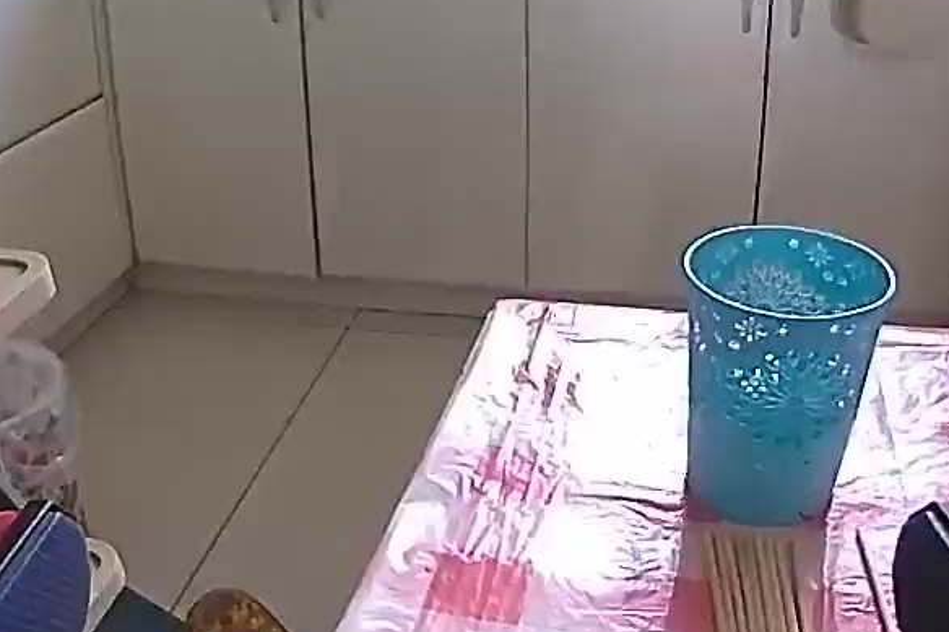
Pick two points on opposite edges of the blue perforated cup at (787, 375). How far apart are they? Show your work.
Real size ≈ 10.6 cm
Endpoints: (689, 375), (865, 375)
Apparent size = 865 - 689 = 176 px
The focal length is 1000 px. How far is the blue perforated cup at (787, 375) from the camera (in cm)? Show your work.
Distance = focal length · real size / apparent size = 1000 · 10.6 / 176 = 60.2 cm
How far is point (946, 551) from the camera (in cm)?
9.1
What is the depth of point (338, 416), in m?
1.503
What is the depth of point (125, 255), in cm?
180.8
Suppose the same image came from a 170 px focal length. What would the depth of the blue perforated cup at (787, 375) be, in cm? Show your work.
Distance = focal length · real size / apparent size = 170 · 10.6 / 176 = 10.2 cm
